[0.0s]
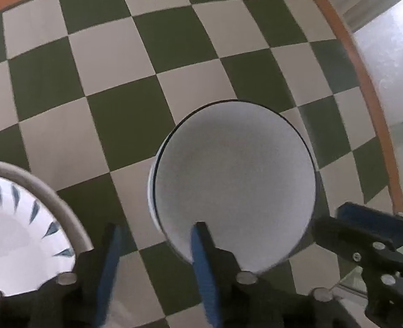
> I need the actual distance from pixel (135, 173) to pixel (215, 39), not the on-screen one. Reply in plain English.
Somewhere around 17 cm.
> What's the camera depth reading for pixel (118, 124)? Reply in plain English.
Close to 24 cm.
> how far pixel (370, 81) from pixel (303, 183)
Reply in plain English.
About 31 cm apart.
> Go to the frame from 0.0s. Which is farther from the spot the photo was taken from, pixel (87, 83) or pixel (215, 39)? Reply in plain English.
Pixel (215, 39) lies farther out.
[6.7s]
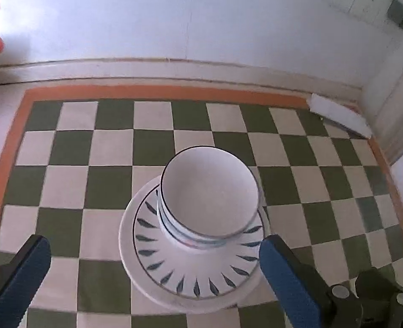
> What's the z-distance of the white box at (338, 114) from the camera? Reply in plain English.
Approximately 60 cm.
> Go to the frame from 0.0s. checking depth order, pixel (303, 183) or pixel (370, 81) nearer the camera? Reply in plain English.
The nearer one is pixel (303, 183).
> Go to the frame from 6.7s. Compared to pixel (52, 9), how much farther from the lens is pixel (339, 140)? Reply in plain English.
Around 20 cm deeper.
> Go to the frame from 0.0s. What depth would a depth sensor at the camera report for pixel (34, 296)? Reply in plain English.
Roughly 6 cm from the viewpoint.
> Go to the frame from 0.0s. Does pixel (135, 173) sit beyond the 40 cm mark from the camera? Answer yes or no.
No.
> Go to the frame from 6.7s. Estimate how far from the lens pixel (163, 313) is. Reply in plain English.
Maybe 31 cm.
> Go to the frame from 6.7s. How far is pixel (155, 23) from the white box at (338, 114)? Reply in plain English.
~49 cm
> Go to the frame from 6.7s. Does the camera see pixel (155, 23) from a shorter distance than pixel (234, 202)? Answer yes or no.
No.
